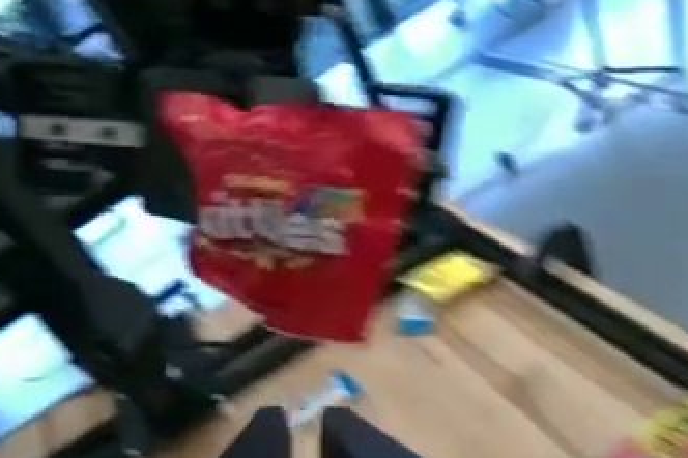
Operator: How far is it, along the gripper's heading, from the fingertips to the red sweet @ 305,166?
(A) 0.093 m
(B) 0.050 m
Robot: (A) 0.093 m
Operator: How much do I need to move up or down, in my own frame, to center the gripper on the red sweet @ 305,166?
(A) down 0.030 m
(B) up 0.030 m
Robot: (B) up 0.030 m
